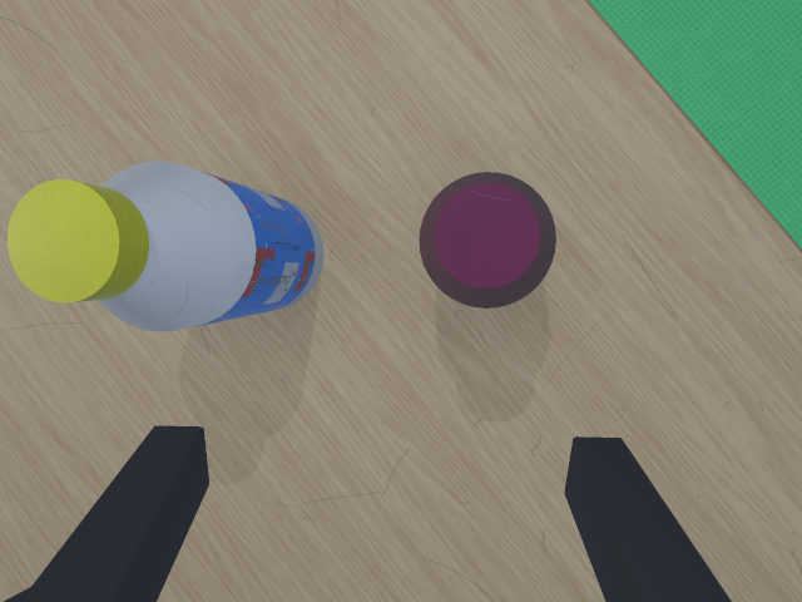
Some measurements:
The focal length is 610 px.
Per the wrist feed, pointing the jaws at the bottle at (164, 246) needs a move up.
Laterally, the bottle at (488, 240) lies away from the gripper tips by 2.7 cm right.
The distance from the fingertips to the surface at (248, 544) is 21.6 cm.
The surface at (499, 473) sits 17.7 cm from the gripper's fingertips.
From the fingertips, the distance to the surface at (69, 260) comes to 9.4 cm.
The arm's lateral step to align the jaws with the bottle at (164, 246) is 6.2 cm left.
